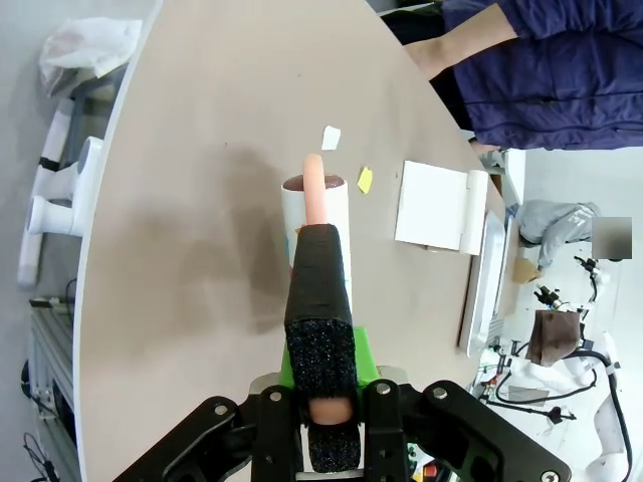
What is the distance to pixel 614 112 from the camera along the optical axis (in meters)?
0.472

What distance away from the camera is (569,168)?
129.52 inches

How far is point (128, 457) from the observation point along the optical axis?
0.611ft

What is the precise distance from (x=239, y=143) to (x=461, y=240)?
0.314 metres

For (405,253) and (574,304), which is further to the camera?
(574,304)

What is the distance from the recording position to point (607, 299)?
9.656 feet

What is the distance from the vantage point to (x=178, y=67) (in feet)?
0.604

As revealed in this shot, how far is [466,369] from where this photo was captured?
973 mm

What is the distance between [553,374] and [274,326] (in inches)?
86.05

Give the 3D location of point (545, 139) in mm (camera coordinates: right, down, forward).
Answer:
(447, -250, 629)

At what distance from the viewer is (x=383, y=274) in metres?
0.431

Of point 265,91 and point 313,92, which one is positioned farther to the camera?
point 313,92

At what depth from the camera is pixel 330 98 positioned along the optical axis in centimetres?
30.4

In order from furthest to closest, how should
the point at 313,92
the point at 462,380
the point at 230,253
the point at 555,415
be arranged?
1. the point at 555,415
2. the point at 462,380
3. the point at 313,92
4. the point at 230,253

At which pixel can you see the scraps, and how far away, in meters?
(365, 179), 0.368 meters

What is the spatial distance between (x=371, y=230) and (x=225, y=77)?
230 mm

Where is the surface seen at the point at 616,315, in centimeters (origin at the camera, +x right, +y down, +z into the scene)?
(293.6, 57.1, 284.9)

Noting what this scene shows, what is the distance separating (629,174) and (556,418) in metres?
2.647
